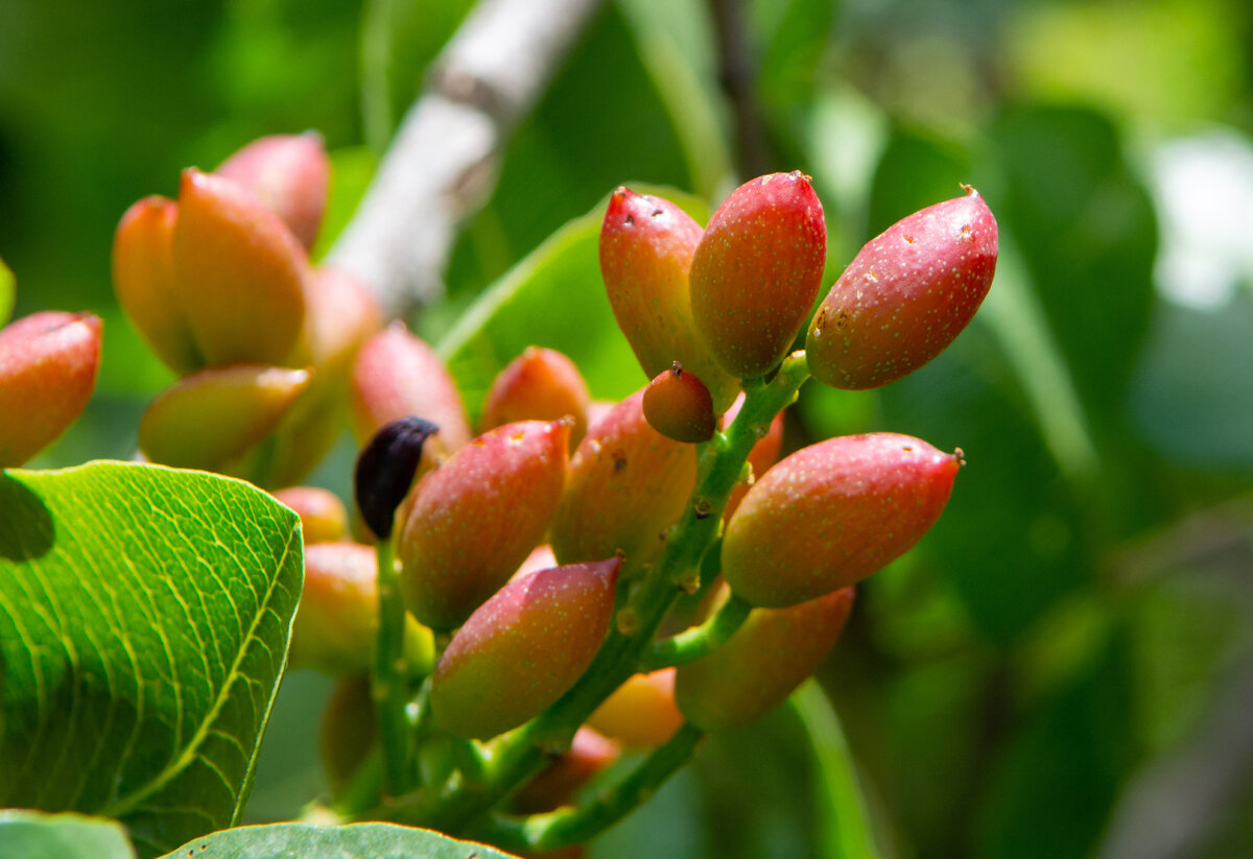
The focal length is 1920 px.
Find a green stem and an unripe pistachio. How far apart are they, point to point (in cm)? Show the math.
Green stem: pixel (639, 603), depth ≈ 16.6 cm
Unripe pistachio: pixel (834, 515), depth ≈ 15.8 cm
Difference in the image plane ≈ 1.8 cm
Depth difference = 16.6 − 15.8 = 0.8 cm
Straight-line distance = √(difference in the image plane² + depth difference²) = √(1.8² + 0.8²) = 2.0 cm
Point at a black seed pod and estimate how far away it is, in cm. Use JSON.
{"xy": [388, 470], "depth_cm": 17.7}
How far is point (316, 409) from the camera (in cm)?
21.4
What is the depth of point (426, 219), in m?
0.239
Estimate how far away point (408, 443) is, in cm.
17.7
